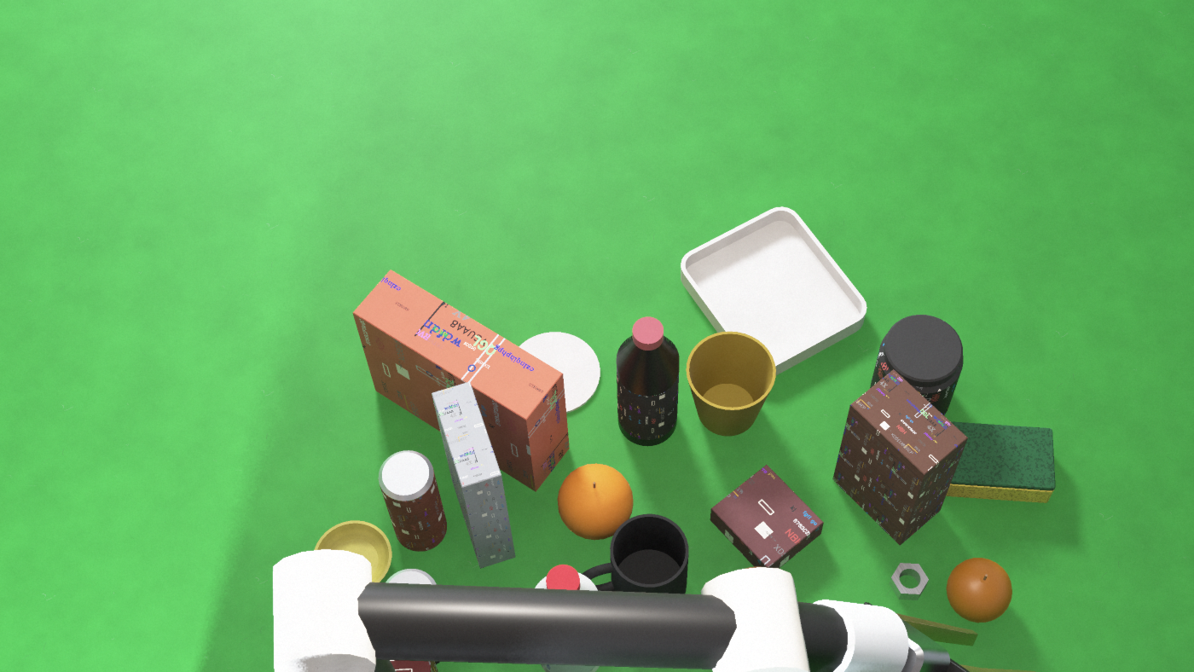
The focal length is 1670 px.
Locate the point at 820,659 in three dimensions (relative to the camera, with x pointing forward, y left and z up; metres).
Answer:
(1.192, -0.159, -0.230)

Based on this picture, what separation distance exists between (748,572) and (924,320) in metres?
0.602

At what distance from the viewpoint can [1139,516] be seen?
1.701 m

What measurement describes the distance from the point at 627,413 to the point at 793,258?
293 millimetres

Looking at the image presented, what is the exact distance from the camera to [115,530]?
171.9 centimetres

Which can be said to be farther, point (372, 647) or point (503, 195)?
point (503, 195)

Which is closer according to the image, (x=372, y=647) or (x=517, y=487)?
(x=372, y=647)

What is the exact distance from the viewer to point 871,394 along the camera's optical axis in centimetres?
158.6

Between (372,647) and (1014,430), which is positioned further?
(1014,430)

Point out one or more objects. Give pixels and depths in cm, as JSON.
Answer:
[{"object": "nut", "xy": [910, 571], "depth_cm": 166.7}, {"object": "bottle", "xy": [647, 384], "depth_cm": 163.6}]

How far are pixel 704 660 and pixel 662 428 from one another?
584 mm

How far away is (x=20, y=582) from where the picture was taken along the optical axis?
5.556ft

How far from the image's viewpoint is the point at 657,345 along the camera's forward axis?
1.605 metres

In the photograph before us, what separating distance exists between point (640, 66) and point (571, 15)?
0.115m

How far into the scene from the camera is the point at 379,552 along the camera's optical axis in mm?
1695

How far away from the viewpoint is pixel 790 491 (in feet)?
5.543

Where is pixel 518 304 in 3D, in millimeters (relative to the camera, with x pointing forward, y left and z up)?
(1842, 87, 34)

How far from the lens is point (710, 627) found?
1150 mm
